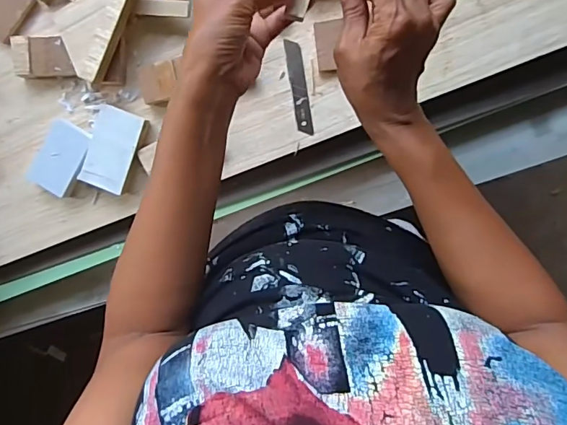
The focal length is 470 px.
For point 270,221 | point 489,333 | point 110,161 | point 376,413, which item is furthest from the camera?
point 110,161

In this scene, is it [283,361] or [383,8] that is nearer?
[283,361]

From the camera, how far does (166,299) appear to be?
1.145 ft

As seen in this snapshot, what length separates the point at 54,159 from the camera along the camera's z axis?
0.53 metres

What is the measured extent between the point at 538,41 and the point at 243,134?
31.9 cm

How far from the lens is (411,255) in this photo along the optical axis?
43.0 centimetres

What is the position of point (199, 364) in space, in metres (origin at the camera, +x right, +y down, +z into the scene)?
(-0.044, 0.079, 0.238)

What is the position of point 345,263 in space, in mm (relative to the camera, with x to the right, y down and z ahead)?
(45, 38, 353)

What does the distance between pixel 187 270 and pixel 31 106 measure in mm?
340

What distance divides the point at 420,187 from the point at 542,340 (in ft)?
0.45

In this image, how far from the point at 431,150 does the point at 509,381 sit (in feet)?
0.62

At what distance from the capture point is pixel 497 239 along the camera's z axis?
0.37 meters

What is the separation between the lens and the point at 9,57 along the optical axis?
52.6 centimetres

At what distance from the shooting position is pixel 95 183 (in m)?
0.53

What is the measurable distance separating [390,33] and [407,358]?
0.704ft

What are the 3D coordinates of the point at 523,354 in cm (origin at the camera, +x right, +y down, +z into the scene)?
(12.0, 7.2, 24.5)

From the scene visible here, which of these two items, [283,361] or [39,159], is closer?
[283,361]

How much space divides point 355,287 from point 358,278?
0.01 m

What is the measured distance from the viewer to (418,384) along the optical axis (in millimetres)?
232

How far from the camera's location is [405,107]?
36.5 centimetres

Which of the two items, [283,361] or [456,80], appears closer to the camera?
[283,361]

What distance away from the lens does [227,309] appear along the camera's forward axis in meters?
0.34

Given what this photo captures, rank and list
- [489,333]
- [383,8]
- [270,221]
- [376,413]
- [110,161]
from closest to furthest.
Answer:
[376,413] < [489,333] < [383,8] < [270,221] < [110,161]
